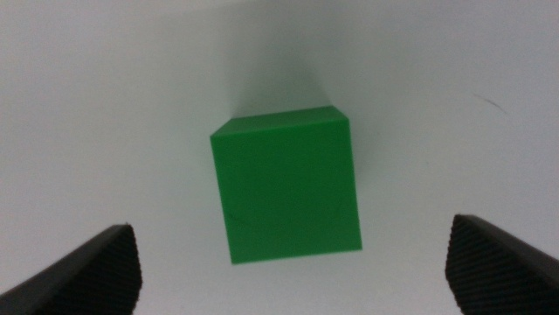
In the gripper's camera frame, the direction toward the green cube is up.
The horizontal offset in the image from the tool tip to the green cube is 4 mm left.
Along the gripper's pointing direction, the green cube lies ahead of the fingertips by 28 mm.
